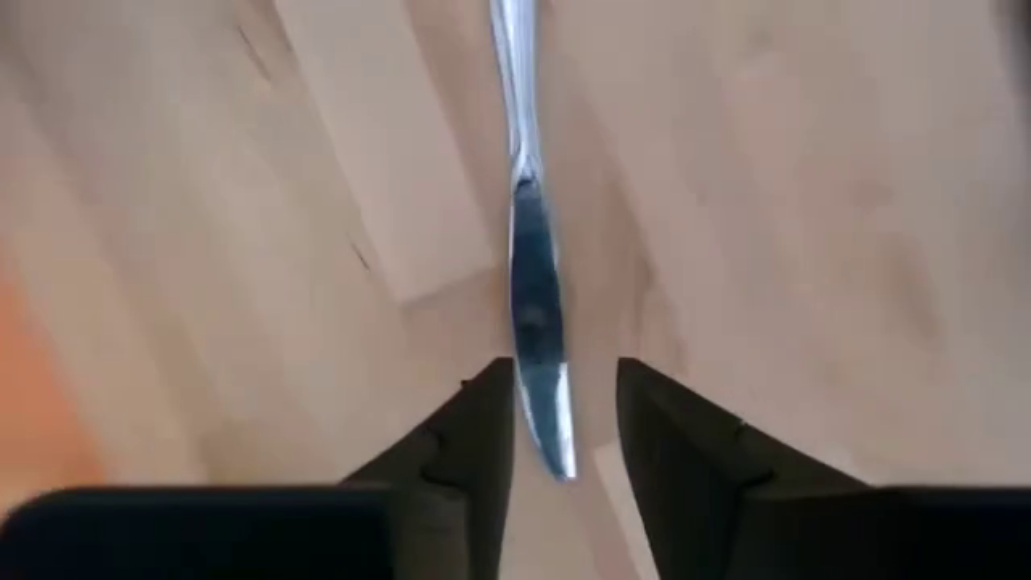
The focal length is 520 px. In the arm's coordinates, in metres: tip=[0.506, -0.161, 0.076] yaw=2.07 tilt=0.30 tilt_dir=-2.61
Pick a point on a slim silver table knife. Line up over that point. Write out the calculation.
Slim silver table knife: pixel (535, 305)
Going straight down, the gripper lands at: (554, 346)
Error right in the picture: about -0.005 m
Error up in the picture: about 0.013 m
Picture right, in the arm's axes = (cos(yaw), sin(yaw)) = (cos(2.07), sin(2.07)) = (-0.479, 0.878)
Picture up, in the arm's axes = (-sin(yaw), cos(yaw)) = (-0.878, -0.479)
Move = error right * picture right + error up * picture up = -0.005 * (-0.479, 0.878) + 0.013 * (-0.878, -0.479) = (-0.009, -0.011) m
New position = tip + move = (0.506, -0.161) + (-0.009, -0.011) = (0.497, -0.172) m
Distance to move = sqrt((-0.009)^2 + (-0.011)^2) = 0.014 m
Lined up already (within 0.02 m)? 0.014 < 0.02, so yes
